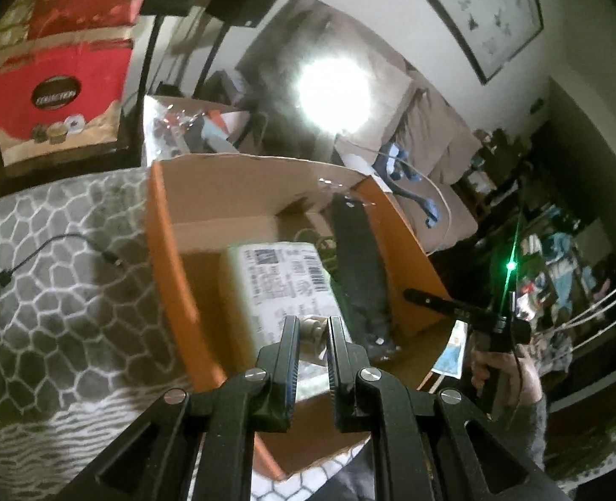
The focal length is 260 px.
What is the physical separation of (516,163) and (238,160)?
3.40 meters

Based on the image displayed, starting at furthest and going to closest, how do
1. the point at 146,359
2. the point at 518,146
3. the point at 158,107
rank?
the point at 518,146 → the point at 158,107 → the point at 146,359

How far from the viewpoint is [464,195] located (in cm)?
202.0

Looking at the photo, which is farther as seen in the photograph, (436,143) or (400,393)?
(436,143)

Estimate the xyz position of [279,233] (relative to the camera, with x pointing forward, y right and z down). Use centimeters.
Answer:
(33.6, -3.7, -2.2)

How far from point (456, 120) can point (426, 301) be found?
168.3cm

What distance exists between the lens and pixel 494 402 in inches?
8.51

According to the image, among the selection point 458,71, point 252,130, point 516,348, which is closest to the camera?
point 516,348

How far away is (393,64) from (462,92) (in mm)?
1092

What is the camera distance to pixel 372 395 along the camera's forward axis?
68 millimetres

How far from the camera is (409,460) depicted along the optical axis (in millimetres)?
40

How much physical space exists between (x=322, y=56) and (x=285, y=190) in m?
0.71

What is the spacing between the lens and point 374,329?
0.873ft

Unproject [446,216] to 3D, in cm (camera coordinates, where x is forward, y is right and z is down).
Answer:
(144.0, 84.7, -21.3)

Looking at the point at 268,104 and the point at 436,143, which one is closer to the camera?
the point at 268,104

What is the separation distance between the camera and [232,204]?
287mm

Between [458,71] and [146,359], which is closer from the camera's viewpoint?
[146,359]

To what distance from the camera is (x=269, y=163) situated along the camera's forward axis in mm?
262

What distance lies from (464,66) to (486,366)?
1.95 metres

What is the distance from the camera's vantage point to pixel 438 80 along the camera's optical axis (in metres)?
1.33

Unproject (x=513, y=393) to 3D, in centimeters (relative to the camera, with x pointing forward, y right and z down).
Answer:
(20.7, 24.7, 17.0)

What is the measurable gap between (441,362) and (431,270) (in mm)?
262

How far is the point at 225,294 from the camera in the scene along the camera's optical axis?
0.653 feet
